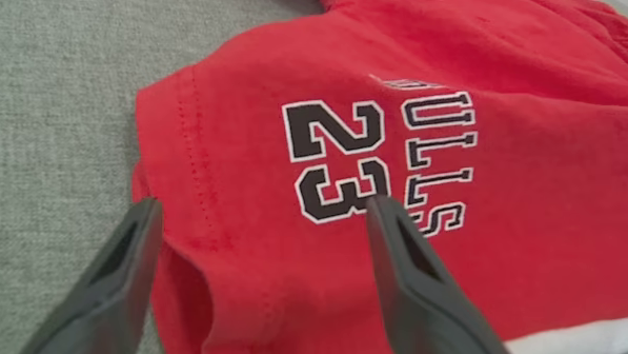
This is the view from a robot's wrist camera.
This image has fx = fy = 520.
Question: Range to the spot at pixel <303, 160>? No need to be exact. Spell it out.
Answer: One hundred forty-five millimetres

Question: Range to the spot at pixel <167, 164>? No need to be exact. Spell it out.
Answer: One hundred thirty-four millimetres

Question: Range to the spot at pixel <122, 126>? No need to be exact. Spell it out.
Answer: One hundred forty-eight millimetres

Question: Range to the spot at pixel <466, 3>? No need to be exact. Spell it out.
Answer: Two hundred forty-nine millimetres

